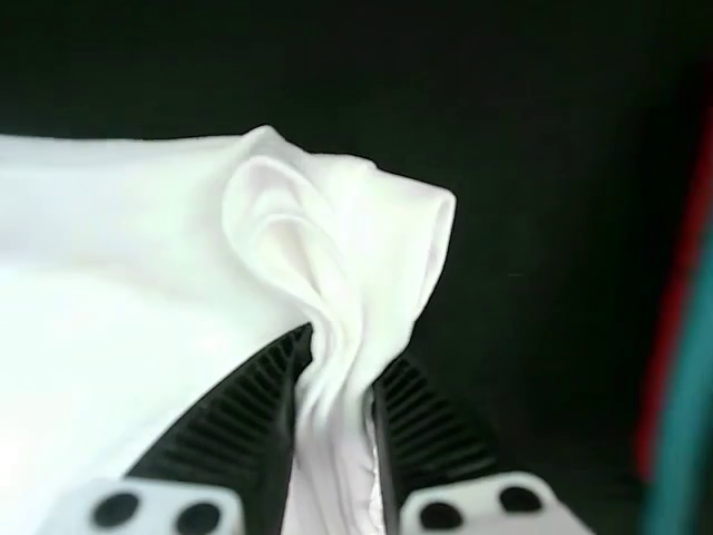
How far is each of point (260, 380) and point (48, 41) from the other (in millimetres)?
113

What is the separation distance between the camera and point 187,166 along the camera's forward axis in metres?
0.13

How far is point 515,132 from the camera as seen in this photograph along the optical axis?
0.457 feet

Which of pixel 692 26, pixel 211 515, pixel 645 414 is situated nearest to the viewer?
pixel 211 515

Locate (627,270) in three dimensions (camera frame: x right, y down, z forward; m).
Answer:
(0.081, 0.003, 0.148)

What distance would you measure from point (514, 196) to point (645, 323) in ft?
0.18

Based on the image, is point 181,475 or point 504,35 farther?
point 504,35

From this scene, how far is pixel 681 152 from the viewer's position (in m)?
0.14

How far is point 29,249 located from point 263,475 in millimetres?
97

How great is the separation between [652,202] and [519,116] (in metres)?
0.04

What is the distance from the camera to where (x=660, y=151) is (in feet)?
0.45

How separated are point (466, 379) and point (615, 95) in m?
0.09

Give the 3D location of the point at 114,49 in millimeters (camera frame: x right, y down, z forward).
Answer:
(-65, -58, 140)

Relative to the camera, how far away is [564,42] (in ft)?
0.43

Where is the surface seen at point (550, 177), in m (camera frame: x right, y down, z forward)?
(0.056, -0.023, 0.142)

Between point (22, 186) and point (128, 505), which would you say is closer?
point (128, 505)

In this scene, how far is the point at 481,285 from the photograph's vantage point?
0.498 ft

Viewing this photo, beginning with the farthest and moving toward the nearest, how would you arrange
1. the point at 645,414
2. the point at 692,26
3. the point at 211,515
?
the point at 645,414
the point at 692,26
the point at 211,515

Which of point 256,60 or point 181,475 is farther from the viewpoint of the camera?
point 256,60

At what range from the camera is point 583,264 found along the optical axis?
0.15 m

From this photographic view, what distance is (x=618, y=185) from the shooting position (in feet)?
0.46

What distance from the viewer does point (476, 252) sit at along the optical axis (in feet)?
0.49

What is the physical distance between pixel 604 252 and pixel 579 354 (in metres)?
0.03
